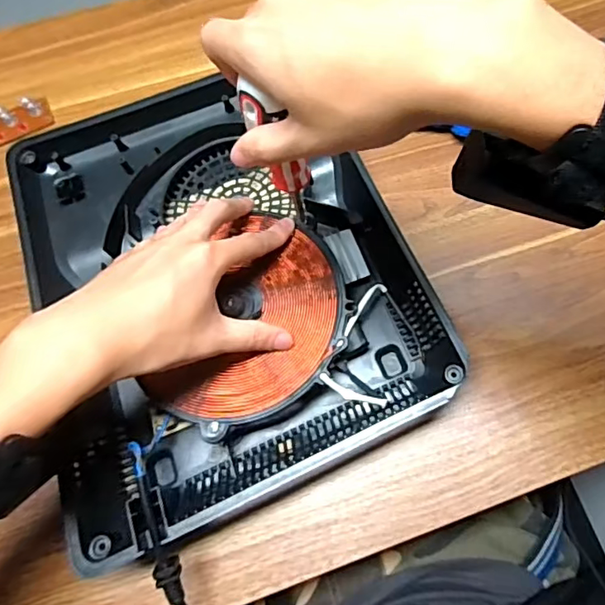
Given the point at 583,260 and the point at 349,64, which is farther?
the point at 583,260

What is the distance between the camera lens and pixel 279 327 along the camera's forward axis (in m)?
0.39

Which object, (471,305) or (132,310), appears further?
(471,305)

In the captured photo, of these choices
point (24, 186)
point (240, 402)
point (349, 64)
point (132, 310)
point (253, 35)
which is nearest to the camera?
point (349, 64)

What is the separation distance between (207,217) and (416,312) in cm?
16.8

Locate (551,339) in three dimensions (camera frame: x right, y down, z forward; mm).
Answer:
(201, 28, 416)

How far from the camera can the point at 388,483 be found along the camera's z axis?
0.41 meters

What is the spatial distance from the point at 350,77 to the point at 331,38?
0.02m

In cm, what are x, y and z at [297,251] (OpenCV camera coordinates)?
(-0.1, -4.2, 41.5)

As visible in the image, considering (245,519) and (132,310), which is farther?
(245,519)

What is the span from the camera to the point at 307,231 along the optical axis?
423mm

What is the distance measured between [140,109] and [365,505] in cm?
38.2

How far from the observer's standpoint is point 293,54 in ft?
0.67

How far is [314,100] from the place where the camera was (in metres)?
0.21

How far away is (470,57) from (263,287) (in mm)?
267

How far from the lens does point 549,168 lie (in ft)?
0.61

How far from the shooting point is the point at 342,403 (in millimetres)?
412

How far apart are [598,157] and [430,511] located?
0.30 meters

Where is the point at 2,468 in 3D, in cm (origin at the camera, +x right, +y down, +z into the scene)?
(-13.8, 7.4, 29.5)

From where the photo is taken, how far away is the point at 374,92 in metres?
0.19

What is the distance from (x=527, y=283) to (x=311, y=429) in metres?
0.21

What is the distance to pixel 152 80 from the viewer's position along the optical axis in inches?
21.98

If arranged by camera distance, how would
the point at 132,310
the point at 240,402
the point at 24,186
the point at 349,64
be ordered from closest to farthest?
the point at 349,64, the point at 132,310, the point at 240,402, the point at 24,186
